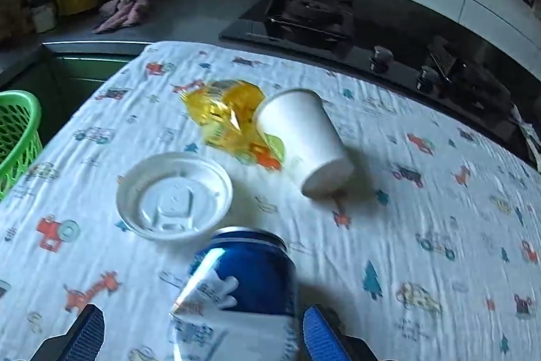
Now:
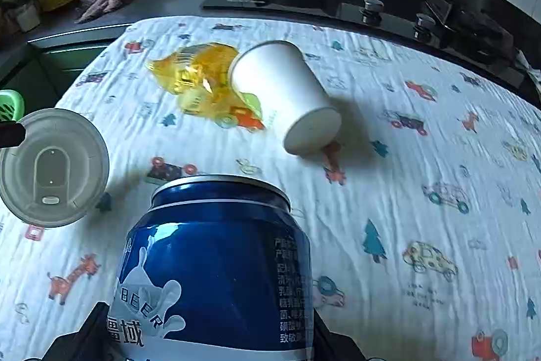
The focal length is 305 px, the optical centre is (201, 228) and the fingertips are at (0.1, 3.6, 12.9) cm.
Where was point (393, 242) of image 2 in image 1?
[388, 282]
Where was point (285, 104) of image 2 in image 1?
[308, 152]
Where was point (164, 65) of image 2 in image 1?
[194, 97]
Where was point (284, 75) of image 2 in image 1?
[309, 125]
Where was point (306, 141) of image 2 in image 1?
[320, 186]
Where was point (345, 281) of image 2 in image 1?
[347, 314]
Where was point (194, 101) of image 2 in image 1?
[216, 133]
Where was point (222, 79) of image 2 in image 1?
[246, 116]
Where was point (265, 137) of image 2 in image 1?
[281, 177]
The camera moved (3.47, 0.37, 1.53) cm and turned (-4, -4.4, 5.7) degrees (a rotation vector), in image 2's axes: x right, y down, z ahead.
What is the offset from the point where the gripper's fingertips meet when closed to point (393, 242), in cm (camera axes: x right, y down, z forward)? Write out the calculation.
Same point in image 1: (388, 282)
Lens distortion: too large to triangulate
Depth ≈ 18.8 cm
Right of the camera ≈ 13.9 cm
Down from the camera ≈ 1.0 cm
Offset = (right, down, depth) − fingertips = (13.9, 1.0, 18.8) − (0.1, 3.6, 12.9) = (13.8, -2.6, 5.9) cm
Would the fingertips close on that exact spot? no
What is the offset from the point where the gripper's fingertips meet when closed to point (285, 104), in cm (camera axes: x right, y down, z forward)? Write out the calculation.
Same point in image 1: (308, 152)
Lens distortion: large, but it mostly cancels out here
Corrected for the turn = (308, 152) rotated by (4, 4.4, -5.7) degrees = (328, 114)
Disparity in x = 328 − 285 = 43 px
Pixels from centre = 328 − 201 = 127 px
Depth = (focal length × move right − pixels from centre × move ahead) ÷ disparity = (305 × 3.47 − 127 × 1.53) ÷ 43 = (1058.35 − 194.31) ÷ 43 = 864.04 ÷ 43 = 20.1 cm
Right of the camera ≈ 6.1 cm
Down from the camera ≈ -8.9 cm
Offset = (right, down, depth) − fingertips = (6.1, -8.9, 20.1) − (0.1, 3.6, 12.9) = (6.0, -12.5, 7.2) cm
Would the fingertips close on that exact spot? no
